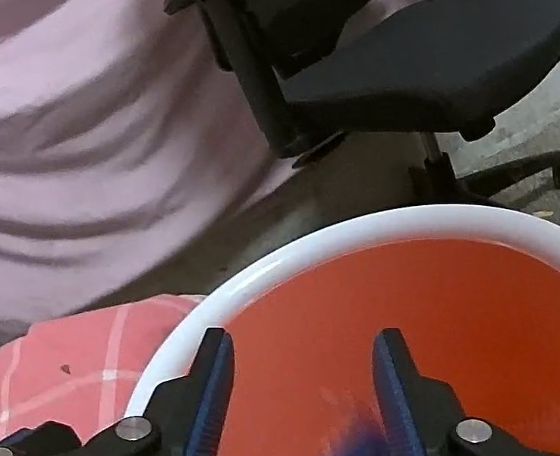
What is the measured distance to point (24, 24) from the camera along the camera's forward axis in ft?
2.721

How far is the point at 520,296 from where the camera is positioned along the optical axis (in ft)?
0.839

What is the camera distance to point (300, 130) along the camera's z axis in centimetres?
60.0

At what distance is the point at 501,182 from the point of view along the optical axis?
0.885 metres

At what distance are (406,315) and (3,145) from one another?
3.051 ft

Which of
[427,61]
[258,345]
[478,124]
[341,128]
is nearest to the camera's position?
[258,345]

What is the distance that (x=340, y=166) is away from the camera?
112.8 cm

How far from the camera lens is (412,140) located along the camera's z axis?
1.121 metres

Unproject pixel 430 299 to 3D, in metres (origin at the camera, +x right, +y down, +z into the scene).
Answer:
(0.104, 0.050, 0.309)

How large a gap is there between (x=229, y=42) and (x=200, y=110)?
1.427 ft

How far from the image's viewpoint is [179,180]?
1.003 m

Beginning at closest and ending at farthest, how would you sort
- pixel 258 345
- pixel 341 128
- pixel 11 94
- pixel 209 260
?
pixel 258 345 < pixel 341 128 < pixel 11 94 < pixel 209 260

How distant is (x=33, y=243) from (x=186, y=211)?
14.86 inches

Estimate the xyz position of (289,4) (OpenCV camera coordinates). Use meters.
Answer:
(0.015, -0.397, 0.764)

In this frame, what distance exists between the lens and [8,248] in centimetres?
97.4

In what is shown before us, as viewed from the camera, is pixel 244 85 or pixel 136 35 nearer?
pixel 244 85

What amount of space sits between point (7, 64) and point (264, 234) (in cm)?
73.5

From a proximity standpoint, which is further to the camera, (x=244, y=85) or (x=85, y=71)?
(x=85, y=71)

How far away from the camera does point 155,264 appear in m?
1.051

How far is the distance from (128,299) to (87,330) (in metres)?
0.813

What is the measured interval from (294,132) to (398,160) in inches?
23.92

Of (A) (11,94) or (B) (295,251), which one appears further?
(A) (11,94)

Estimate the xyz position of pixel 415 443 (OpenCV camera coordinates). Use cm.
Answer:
(2.4, 3.9, 7.5)
